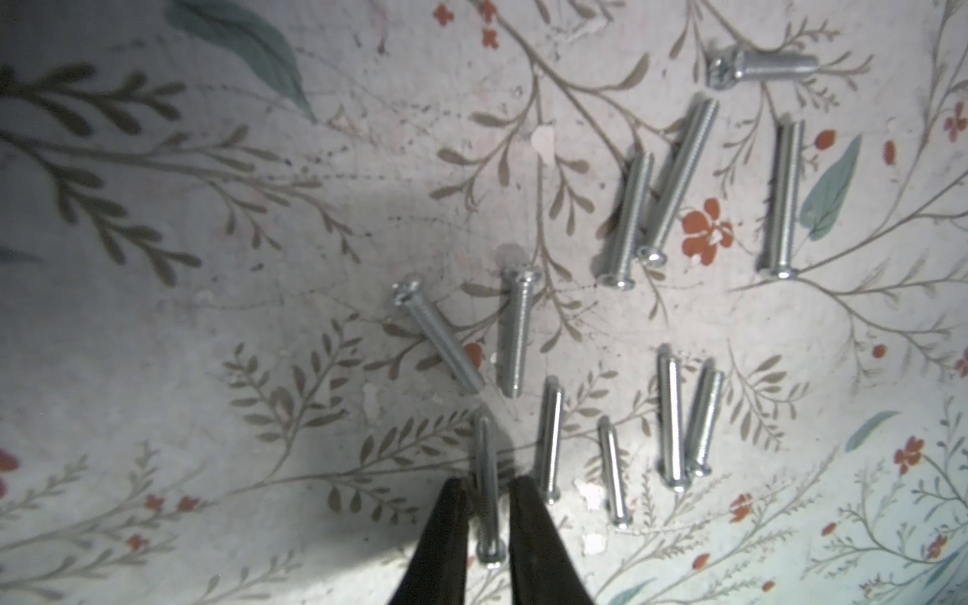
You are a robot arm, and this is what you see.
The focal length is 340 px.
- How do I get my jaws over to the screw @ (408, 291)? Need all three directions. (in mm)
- left: 17mm / up: 56mm / forward: 7mm
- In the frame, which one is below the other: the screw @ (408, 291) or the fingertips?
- the fingertips
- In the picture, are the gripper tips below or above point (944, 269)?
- below
